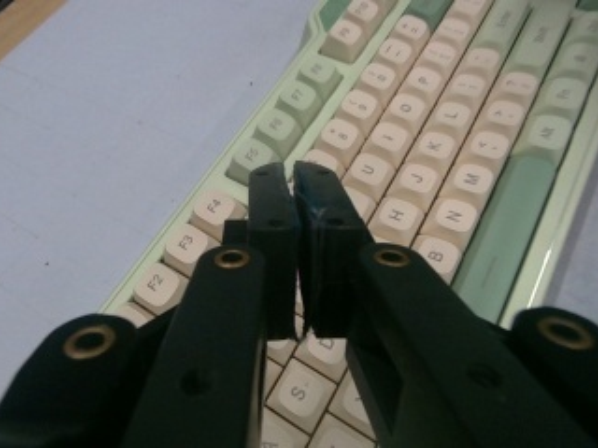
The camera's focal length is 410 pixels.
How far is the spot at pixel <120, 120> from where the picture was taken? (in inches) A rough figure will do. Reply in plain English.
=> The spot at pixel <120, 120> lies at roughly 10 inches from the camera.
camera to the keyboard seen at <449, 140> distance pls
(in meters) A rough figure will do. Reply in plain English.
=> The depth of the keyboard seen at <449, 140> is 0.18 meters.
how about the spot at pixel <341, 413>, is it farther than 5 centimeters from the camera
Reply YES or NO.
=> YES.
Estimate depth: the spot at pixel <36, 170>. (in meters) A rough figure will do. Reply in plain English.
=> Measured from the camera, the spot at pixel <36, 170> is 0.23 meters away.
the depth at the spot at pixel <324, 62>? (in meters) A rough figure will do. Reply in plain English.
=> From where the picture was taken, the spot at pixel <324, 62> is about 0.20 meters away.
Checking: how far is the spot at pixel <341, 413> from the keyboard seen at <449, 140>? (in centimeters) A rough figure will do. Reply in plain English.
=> The estimated distance from the keyboard seen at <449, 140> to the spot at pixel <341, 413> is 12 centimeters.
